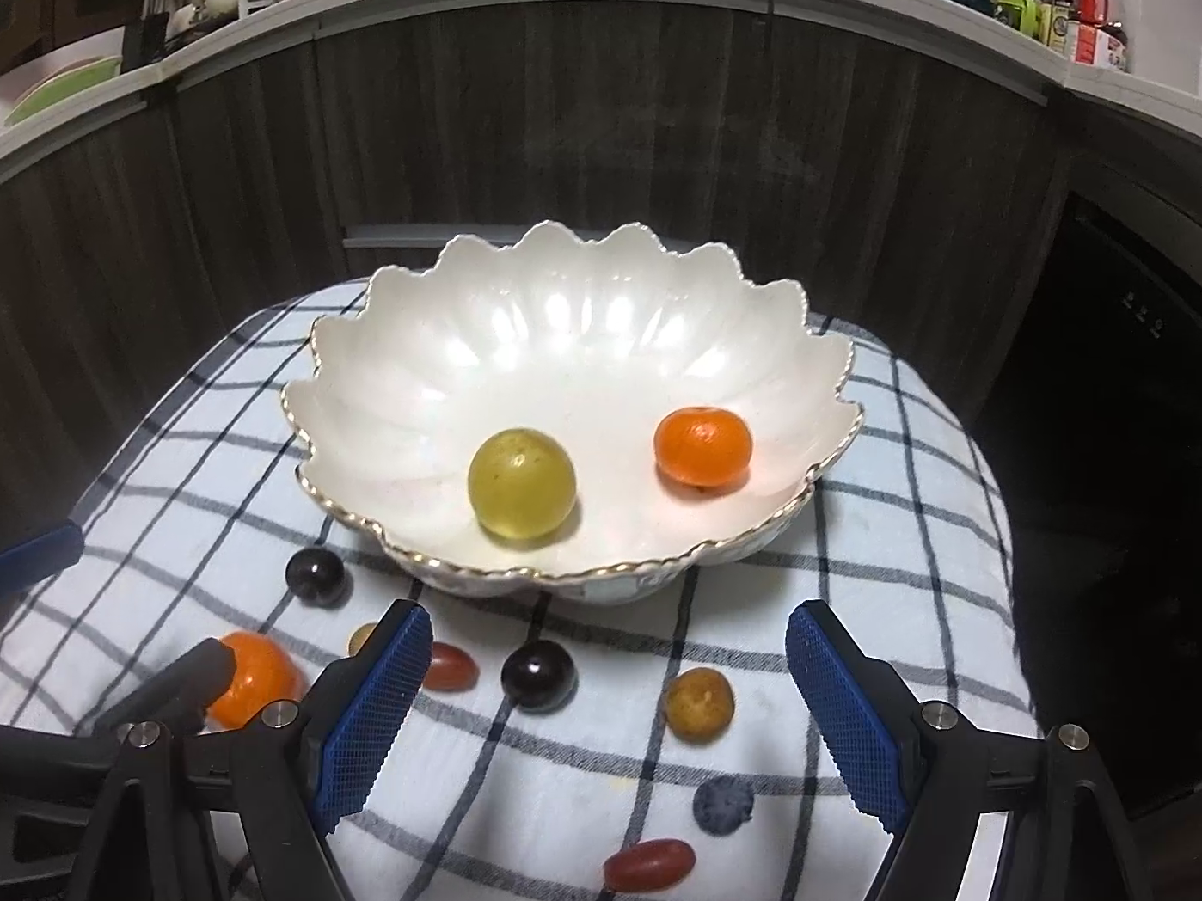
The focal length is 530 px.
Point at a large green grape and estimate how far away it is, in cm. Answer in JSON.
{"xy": [522, 499], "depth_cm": 21.3}
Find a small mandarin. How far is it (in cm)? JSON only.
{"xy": [702, 445], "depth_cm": 23.7}
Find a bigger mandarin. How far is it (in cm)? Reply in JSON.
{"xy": [257, 678], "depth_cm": 15.2}
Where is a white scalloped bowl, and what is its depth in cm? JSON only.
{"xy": [448, 380], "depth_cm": 31.6}
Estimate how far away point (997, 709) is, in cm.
16.6
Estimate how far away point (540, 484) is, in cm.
21.4
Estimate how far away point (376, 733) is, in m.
0.079
